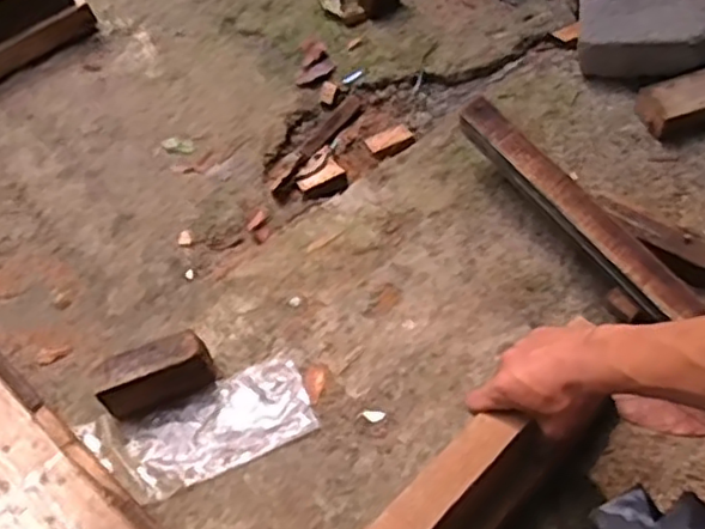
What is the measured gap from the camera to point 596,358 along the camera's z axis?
0.526m

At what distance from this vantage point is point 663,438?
69.3 centimetres

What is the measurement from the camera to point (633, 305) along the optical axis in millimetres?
749

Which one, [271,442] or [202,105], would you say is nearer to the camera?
[271,442]

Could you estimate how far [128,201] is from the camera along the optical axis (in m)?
0.949

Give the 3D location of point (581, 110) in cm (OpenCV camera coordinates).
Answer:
(31.1, -21.0, 95.0)

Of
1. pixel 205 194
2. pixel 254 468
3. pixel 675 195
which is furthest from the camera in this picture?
pixel 205 194

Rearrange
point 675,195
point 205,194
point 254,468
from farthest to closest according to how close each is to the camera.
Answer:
point 205,194
point 675,195
point 254,468

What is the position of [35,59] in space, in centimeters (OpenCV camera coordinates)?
(-42.4, -28.7, 110.4)

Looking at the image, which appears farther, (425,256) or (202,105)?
(202,105)

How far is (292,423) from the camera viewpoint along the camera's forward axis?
0.762m

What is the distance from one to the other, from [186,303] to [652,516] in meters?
0.543

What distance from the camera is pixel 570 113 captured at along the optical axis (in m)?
0.948

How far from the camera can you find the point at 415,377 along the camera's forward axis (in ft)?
2.539

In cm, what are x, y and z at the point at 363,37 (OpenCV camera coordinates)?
(1.9, -34.0, 109.4)

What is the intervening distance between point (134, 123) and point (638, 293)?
68.3 cm

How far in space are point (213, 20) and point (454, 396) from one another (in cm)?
70.9

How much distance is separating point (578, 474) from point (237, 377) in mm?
357

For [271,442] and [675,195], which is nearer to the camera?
[271,442]

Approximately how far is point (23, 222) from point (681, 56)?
847 mm

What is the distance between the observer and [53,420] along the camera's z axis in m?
0.736

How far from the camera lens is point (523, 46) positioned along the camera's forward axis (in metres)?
1.057

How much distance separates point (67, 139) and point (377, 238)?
17.14 inches
